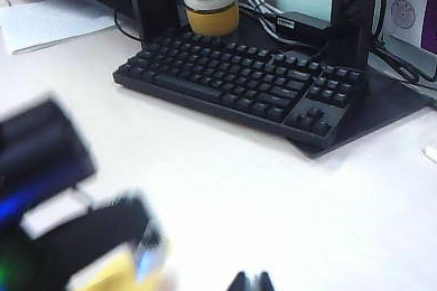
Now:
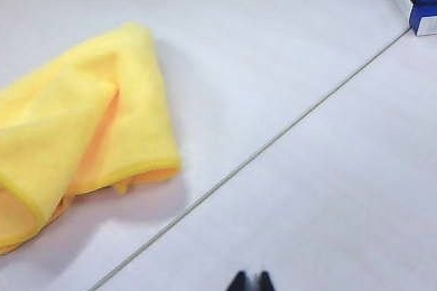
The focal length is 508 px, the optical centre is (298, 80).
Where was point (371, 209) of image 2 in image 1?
out of view
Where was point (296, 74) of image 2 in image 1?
out of view
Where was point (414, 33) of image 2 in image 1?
out of view
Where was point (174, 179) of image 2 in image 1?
out of view
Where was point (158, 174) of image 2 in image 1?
out of view
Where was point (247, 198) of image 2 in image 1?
out of view
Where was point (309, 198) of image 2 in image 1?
out of view
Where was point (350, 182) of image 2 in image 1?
out of view
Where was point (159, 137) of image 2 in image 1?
out of view
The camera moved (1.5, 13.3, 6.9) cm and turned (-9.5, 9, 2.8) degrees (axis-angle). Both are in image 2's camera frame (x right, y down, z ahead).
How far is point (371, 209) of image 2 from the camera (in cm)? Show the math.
Same point in image 1: out of view, so can't triangulate
Estimated depth: about 33.0 cm
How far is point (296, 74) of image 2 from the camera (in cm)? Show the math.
Same point in image 1: out of view, so can't triangulate
Estimated depth: about 42.7 cm
